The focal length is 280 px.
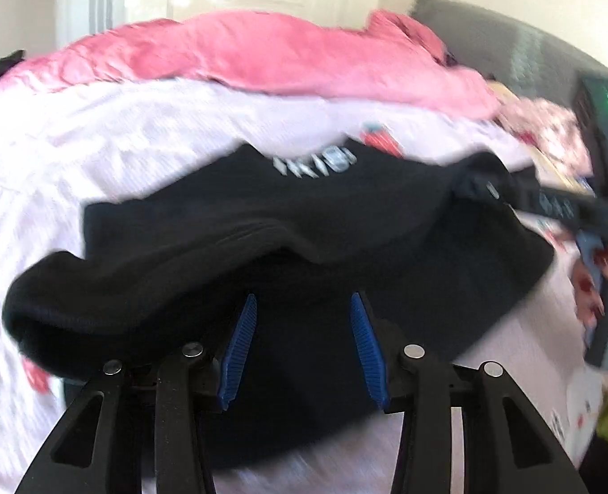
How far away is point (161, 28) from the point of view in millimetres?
461

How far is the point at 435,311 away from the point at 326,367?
84mm

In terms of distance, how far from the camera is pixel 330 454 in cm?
11.0

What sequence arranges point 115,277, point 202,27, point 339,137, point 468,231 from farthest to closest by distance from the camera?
point 202,27 > point 339,137 > point 468,231 > point 115,277

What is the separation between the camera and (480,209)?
0.207 meters

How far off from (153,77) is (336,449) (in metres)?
0.581

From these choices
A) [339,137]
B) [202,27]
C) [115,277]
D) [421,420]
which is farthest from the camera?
[202,27]

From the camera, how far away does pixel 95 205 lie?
155mm

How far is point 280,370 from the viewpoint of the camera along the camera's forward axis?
128 mm

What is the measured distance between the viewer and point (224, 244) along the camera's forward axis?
10.7cm

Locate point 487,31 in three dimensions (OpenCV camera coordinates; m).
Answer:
(1.084, -1.233, 0.954)

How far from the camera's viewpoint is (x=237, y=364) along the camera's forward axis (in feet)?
0.274

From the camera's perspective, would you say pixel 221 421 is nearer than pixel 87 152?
Yes

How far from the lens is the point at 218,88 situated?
0.372 metres

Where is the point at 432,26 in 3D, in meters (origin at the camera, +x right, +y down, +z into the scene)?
(0.888, -1.491, 1.270)

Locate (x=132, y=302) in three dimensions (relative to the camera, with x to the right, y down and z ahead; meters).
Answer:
(-0.066, 0.022, 0.090)

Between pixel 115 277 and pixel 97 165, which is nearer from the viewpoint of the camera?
pixel 115 277

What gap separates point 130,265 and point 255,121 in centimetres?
27.9

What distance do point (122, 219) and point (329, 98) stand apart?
1.224ft

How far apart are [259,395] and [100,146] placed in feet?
0.967

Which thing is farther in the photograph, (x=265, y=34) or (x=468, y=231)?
(x=265, y=34)

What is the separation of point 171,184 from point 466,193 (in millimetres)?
234

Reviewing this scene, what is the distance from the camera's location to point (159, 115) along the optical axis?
0.957 ft
